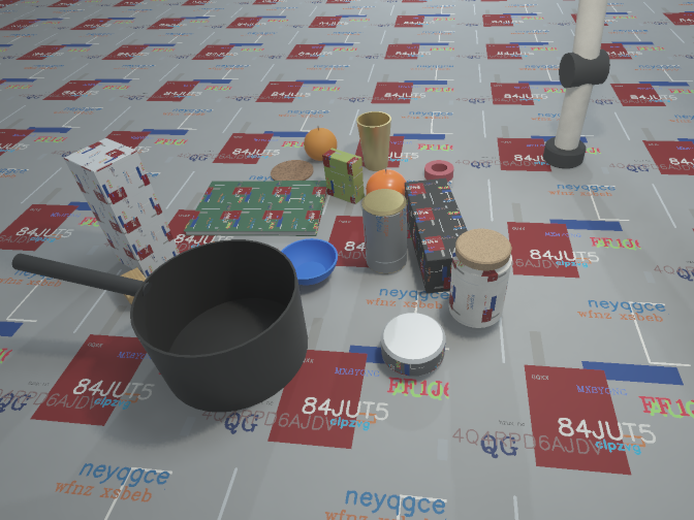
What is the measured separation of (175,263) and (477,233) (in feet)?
1.33

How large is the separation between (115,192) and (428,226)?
0.46 metres

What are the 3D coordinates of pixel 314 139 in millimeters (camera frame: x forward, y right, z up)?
(1009, -65, 246)

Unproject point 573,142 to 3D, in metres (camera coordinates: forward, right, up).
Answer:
(0.933, 0.444, 0.230)

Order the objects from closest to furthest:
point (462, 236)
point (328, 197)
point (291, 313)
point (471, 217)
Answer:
1. point (291, 313)
2. point (462, 236)
3. point (471, 217)
4. point (328, 197)

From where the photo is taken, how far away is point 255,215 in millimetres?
907

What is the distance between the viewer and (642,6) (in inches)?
66.48

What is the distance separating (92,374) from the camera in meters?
0.68

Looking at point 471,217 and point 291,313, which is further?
point 471,217

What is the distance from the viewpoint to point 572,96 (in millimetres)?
877

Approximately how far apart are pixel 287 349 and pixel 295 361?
0.127 ft

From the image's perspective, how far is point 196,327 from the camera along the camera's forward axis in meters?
0.72

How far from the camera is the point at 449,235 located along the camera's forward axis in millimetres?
728

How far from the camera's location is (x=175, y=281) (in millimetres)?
684

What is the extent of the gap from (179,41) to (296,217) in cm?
117.7

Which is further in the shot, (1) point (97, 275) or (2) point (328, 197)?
(2) point (328, 197)

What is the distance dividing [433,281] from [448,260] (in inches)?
1.71

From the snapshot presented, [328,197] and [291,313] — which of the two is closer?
[291,313]

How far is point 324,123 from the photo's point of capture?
3.890ft

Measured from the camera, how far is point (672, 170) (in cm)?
92.2

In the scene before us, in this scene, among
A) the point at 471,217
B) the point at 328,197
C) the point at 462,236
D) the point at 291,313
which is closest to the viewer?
the point at 291,313

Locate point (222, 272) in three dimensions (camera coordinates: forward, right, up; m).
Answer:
(0.720, -0.178, -0.019)

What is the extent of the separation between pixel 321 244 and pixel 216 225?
216 mm
